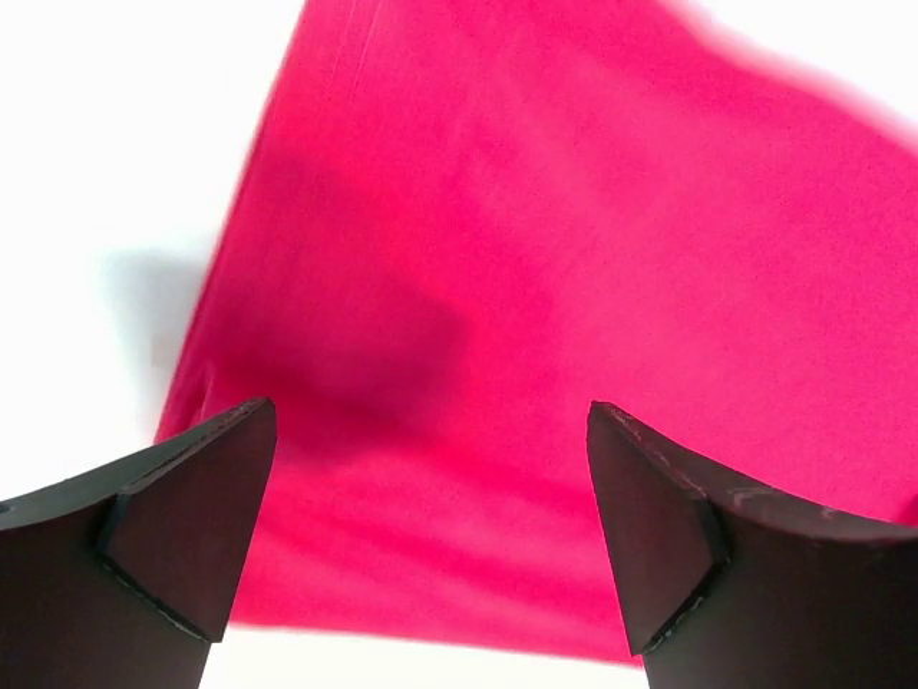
Question: Project the fingertip-to-red cloth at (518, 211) vector onto the approach axis: how long is it? (Unit: m)
Answer: 0.082

Question: How much left-right adjustment before the fingers are lined up with the red cloth? (Unit: m) Count left as positive.
Answer: -0.030

